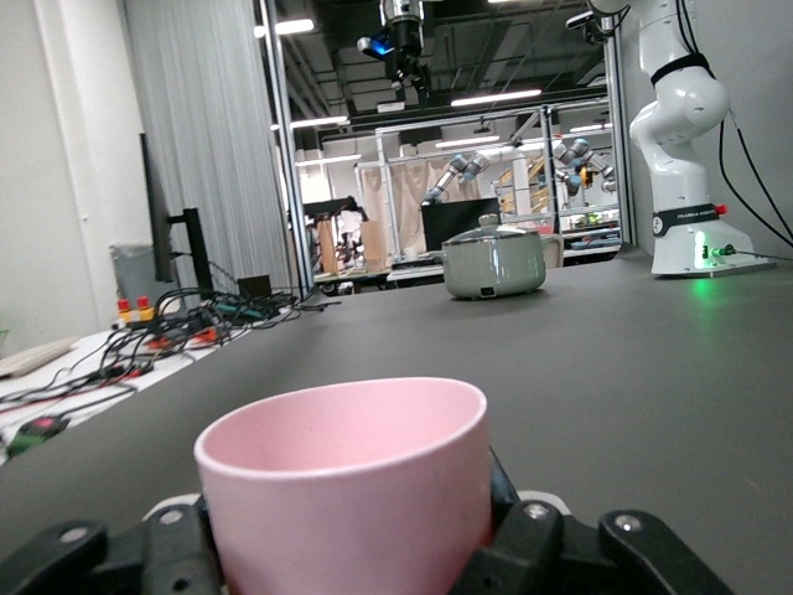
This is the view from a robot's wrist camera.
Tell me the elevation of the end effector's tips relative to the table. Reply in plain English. The tool tip's height over the table is 0.066m.
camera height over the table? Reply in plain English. The camera is 0.144m above the table.
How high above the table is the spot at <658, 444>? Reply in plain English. The spot at <658, 444> is 0.000m above the table.
